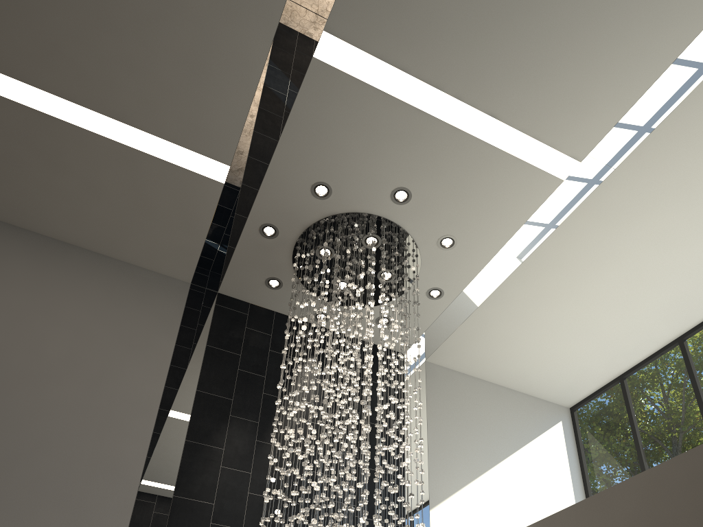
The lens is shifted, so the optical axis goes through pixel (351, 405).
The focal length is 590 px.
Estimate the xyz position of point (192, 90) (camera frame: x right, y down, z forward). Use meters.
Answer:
(-1.22, -2.43, 4.56)

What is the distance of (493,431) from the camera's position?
7297 millimetres

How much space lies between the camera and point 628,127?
184 inches

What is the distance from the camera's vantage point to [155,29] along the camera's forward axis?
4196 mm

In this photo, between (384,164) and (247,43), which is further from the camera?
(384,164)

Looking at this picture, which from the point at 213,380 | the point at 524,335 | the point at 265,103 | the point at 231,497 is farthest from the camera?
the point at 524,335

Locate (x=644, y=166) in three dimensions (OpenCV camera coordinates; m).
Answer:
(2.45, -2.00, 4.95)

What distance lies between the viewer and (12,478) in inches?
186

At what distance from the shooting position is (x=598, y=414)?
301 inches

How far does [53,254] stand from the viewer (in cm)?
583

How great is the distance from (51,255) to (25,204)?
50cm

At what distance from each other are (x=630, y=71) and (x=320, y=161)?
2.43 metres

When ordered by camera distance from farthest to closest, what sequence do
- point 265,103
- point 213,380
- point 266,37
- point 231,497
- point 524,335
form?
point 524,335
point 213,380
point 231,497
point 265,103
point 266,37

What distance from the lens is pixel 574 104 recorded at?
14.9 feet

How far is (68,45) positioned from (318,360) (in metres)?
3.57

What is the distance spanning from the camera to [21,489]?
4704 millimetres

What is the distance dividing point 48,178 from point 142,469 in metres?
2.75

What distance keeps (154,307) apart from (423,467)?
332 cm

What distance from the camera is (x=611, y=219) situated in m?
5.42

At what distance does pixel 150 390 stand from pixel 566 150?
4216 millimetres

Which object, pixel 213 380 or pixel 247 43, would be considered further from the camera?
pixel 213 380

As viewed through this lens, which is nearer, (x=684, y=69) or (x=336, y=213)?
(x=684, y=69)

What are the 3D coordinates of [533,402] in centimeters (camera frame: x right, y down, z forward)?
(241, -4, 787)
